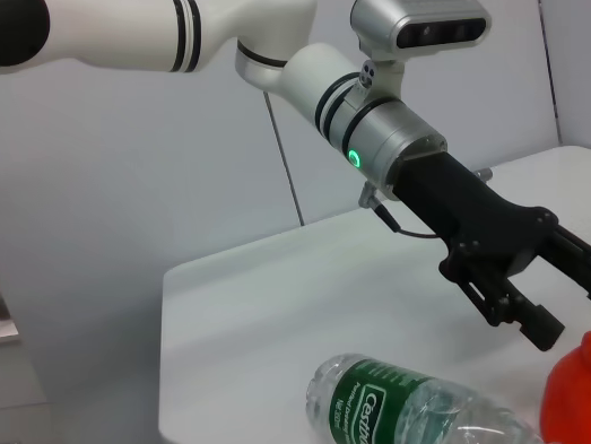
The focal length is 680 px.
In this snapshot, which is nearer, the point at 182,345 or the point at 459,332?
the point at 459,332

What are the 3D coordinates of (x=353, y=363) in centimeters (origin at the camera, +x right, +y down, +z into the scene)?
(3.7, 9.0, 43.8)

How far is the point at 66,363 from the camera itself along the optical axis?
923mm

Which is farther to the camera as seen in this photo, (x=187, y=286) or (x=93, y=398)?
(x=93, y=398)

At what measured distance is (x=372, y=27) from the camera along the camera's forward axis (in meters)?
0.437

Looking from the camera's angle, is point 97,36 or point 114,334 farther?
point 114,334

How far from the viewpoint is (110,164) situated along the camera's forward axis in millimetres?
866

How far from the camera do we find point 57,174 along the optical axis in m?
0.855

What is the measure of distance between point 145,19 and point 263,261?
421 mm

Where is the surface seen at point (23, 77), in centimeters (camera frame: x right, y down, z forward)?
(-31.6, -16.9, 81.8)

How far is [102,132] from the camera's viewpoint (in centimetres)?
85.4

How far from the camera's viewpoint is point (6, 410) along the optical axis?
1393mm

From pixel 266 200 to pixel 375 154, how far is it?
470 millimetres

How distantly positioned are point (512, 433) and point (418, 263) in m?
0.378

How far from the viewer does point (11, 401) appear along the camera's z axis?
4.555 feet

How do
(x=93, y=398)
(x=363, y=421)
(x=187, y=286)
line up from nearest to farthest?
(x=363, y=421) < (x=187, y=286) < (x=93, y=398)

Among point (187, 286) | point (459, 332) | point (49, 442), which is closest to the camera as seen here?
point (459, 332)

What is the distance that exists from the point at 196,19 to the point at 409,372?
0.286 metres

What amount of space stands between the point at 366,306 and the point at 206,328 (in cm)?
16.9

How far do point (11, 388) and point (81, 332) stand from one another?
1.862ft

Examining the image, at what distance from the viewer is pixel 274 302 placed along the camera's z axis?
2.372 ft

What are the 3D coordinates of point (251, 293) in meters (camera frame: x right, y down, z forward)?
(-0.049, 0.079, 0.762)

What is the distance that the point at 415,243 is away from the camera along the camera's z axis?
77.4 centimetres
